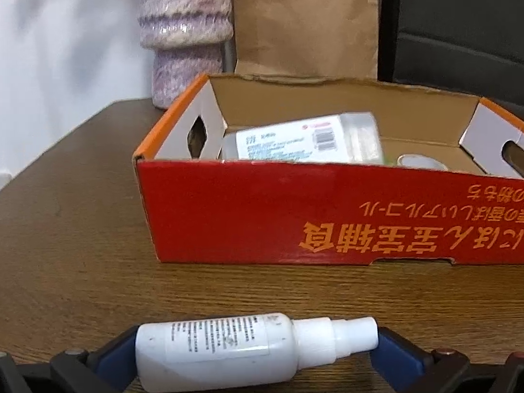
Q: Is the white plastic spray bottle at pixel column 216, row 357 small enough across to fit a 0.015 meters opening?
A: Nope
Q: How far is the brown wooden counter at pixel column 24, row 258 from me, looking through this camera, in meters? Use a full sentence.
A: The depth of the brown wooden counter at pixel column 24, row 258 is 0.219 meters.
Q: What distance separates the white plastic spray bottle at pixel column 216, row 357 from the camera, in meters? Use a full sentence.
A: The white plastic spray bottle at pixel column 216, row 357 is at a depth of 0.120 meters.
